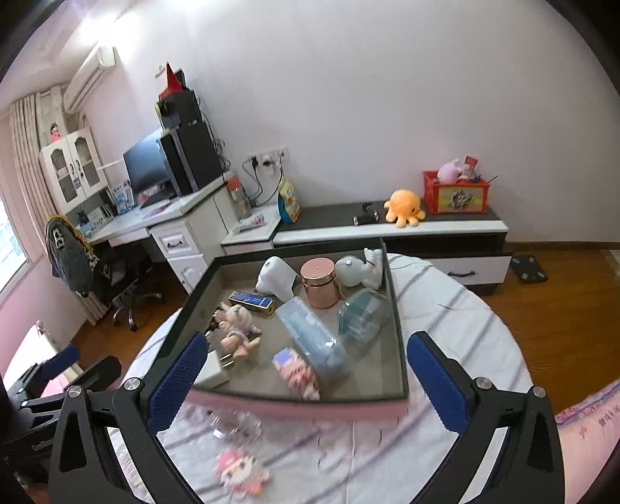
Edge to edge, the rose-gold jar spans 4.0 cm.
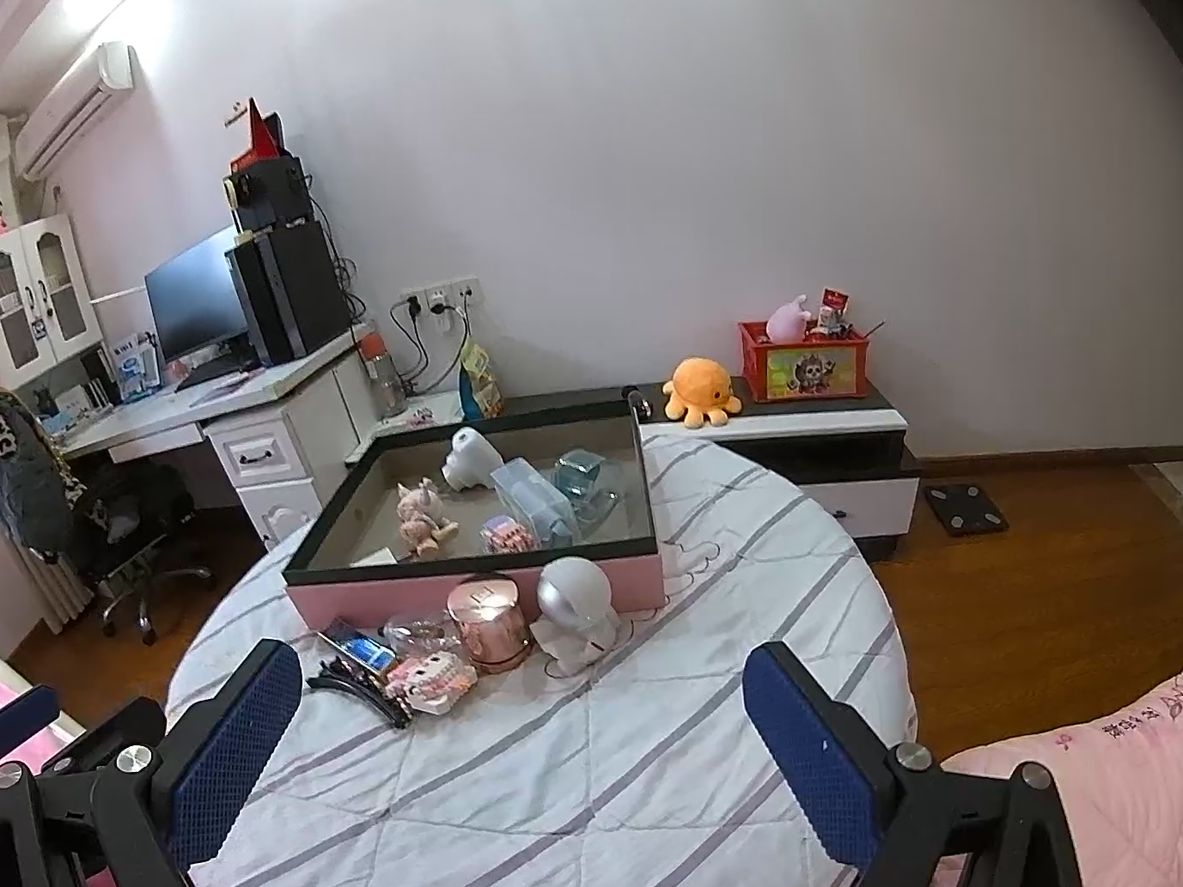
Edge to edge, the rose-gold cup spans 4.0 cm.
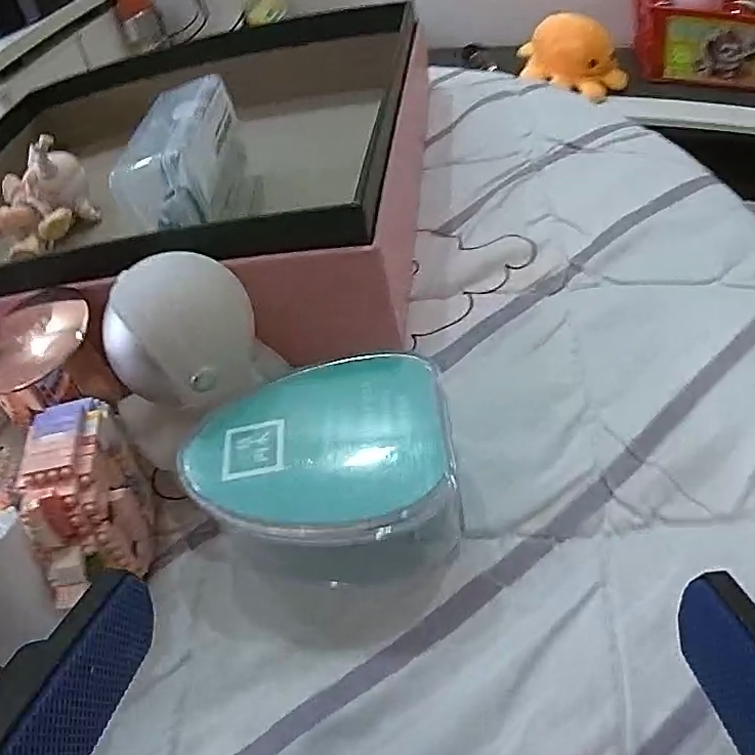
Edge to edge, the teal-lidded container spans 6.2 cm.
